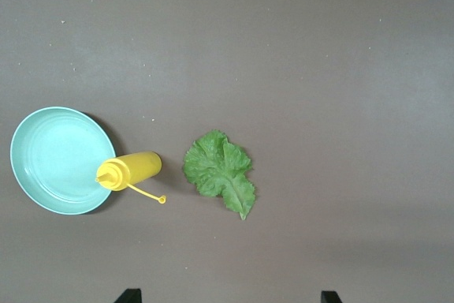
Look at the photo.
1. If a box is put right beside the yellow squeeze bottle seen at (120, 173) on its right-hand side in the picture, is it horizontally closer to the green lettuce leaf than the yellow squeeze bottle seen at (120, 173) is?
Yes
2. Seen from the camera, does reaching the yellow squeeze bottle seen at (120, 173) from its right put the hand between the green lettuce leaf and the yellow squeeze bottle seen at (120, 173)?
Yes
